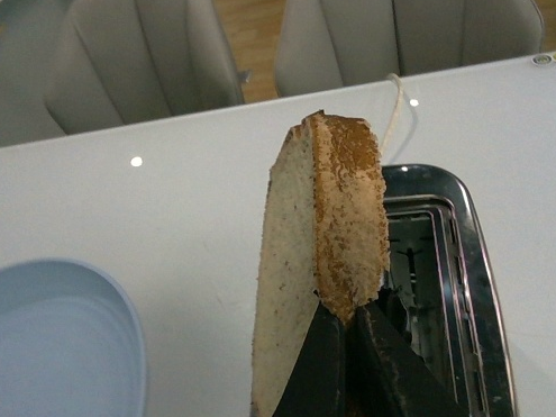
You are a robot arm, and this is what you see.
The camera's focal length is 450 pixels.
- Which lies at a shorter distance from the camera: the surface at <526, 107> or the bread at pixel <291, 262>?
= bread at pixel <291, 262>
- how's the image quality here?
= it's a bit soft and dim, but the main things are still easy to make out.
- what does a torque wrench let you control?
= how tightly a bolt is turned
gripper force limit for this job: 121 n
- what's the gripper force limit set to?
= 121 n
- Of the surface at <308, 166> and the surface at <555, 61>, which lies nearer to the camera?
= surface at <308, 166>
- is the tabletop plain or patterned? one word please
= plain
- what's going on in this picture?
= a dark gripper is holding a slice of bread over a white table, with a shiny toaster-like appliance behind it, a pale blue dish to the left and grey chairs at the back.
